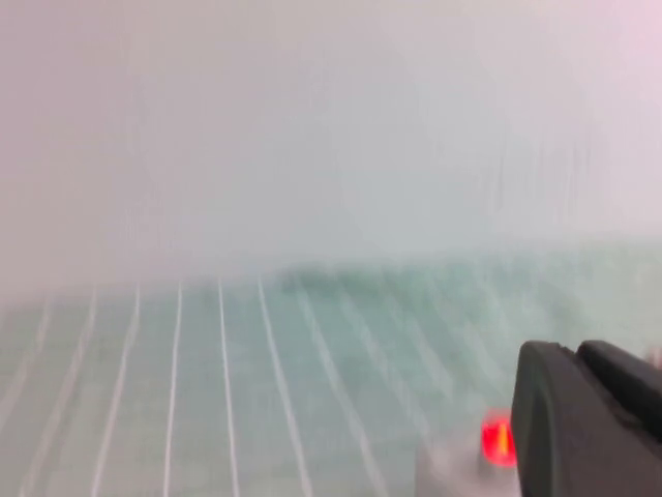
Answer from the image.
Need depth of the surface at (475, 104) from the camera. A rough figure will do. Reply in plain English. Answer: Its depth is about 743 millimeters.
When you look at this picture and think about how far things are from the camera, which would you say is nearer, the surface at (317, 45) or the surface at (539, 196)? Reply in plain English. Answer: The nearer one is the surface at (317, 45).
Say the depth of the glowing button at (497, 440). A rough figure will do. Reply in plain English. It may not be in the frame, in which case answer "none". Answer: About 334 millimeters from the camera.
